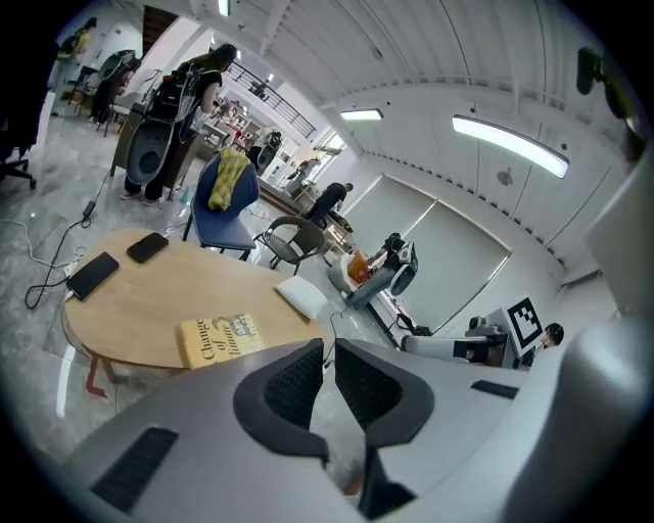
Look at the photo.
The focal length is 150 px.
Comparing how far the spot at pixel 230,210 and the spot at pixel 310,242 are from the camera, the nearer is the spot at pixel 230,210.
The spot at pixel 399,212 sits 3.1 m from the camera.
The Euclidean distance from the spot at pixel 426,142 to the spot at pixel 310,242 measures 2.7 m.
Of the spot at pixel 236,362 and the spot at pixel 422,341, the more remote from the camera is the spot at pixel 422,341.
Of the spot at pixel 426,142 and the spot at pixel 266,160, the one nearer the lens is the spot at pixel 426,142.
